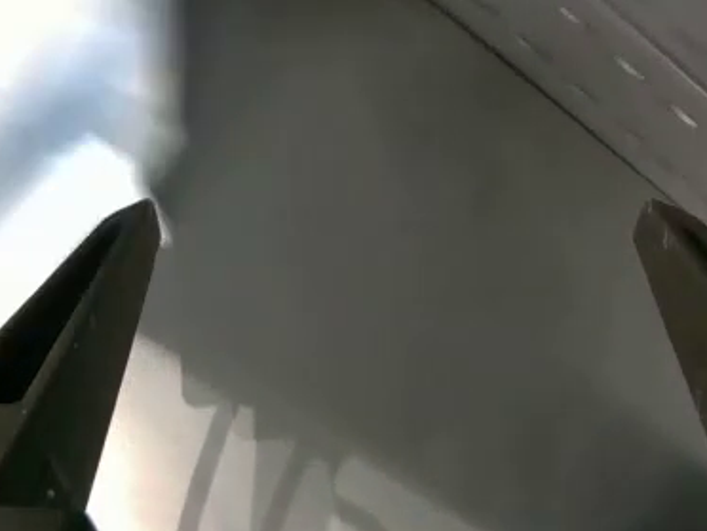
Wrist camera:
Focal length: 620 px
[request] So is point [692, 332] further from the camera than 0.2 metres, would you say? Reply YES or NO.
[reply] NO.
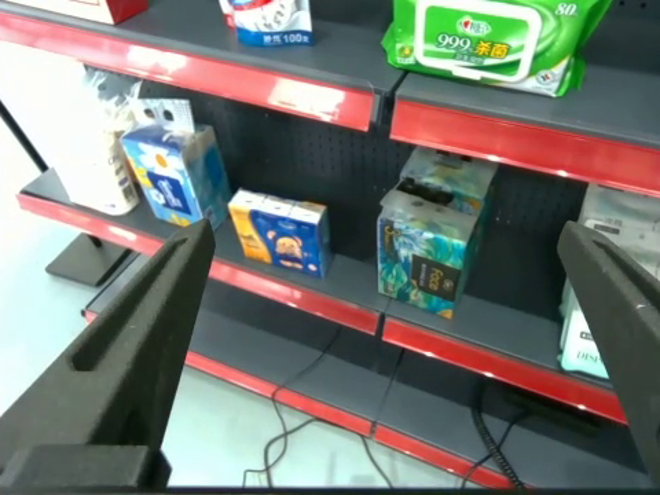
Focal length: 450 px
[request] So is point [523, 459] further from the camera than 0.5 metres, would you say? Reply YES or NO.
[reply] YES.
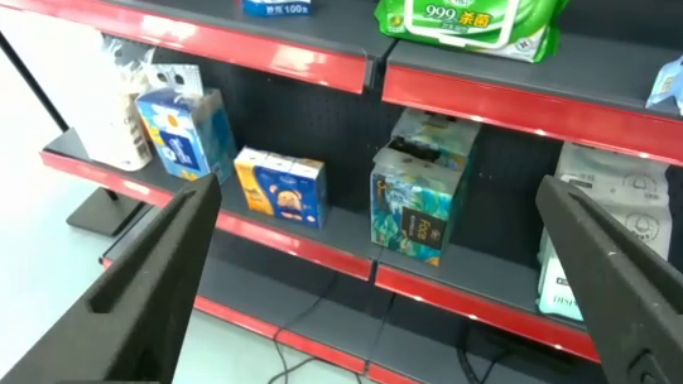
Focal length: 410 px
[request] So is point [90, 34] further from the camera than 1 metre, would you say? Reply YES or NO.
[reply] NO.
